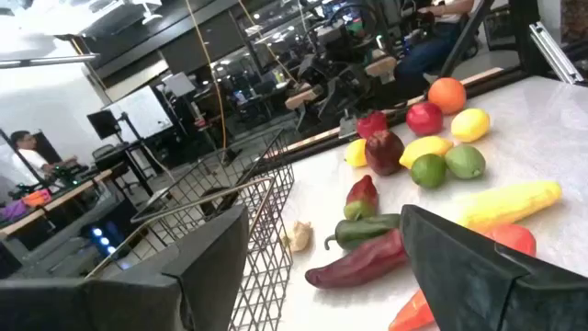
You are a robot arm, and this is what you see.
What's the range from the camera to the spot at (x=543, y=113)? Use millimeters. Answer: Approx. 479 mm
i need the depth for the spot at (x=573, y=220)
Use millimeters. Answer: Approx. 280 mm
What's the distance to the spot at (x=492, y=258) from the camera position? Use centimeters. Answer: Approx. 6.6 cm
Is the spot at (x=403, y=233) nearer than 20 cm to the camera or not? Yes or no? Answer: Yes
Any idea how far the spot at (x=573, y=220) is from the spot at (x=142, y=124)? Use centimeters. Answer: Approx. 558.0 cm
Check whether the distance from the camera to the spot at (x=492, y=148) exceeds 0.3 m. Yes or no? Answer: Yes
